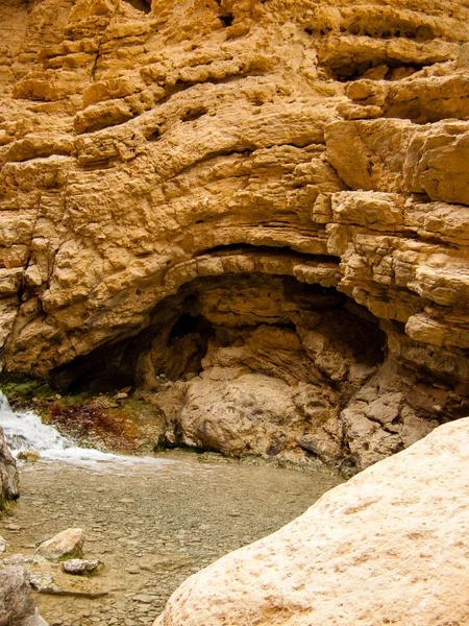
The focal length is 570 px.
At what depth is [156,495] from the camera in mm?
7691

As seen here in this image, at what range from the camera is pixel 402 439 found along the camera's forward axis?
908 centimetres

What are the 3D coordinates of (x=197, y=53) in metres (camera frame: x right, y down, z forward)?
(-0.79, -5.54, 12.15)

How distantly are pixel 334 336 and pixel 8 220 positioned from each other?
7.34 meters

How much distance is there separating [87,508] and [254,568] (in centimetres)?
446

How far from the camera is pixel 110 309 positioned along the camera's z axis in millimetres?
11930

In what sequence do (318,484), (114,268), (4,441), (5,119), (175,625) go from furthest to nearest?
1. (5,119)
2. (114,268)
3. (318,484)
4. (4,441)
5. (175,625)

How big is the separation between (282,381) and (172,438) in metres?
2.50

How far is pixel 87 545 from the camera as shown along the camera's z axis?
571cm

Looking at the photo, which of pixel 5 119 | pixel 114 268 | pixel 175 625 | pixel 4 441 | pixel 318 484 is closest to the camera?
pixel 175 625

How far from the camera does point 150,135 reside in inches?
464

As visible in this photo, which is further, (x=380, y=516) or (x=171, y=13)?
(x=171, y=13)

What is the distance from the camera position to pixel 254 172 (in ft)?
35.5

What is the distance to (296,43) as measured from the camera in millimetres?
11953

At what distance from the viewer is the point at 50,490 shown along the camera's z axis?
744 cm

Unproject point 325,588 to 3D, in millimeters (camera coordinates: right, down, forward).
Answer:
(418, 1264, 2605)

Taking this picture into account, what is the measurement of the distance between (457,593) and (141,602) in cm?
304

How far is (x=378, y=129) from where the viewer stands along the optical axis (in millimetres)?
9078

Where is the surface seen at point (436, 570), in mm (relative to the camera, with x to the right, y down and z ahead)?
(878, 1119, 2475)

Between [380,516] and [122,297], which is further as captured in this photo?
[122,297]

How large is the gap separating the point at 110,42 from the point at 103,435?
368 inches

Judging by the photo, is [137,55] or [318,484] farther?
[137,55]

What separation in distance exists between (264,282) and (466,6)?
7621mm
